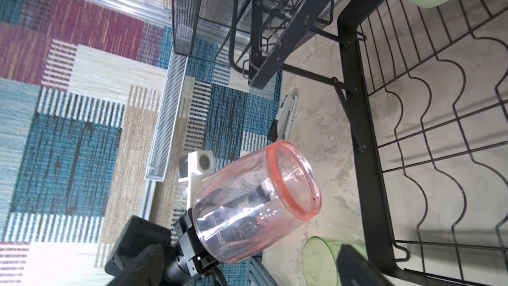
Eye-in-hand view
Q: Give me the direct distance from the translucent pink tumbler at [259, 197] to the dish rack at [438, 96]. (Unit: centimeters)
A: 28.8 cm.
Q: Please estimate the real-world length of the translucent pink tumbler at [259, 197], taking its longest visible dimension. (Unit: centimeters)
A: 11.6 cm.
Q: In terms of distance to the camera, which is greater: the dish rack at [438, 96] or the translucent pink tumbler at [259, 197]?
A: The dish rack.
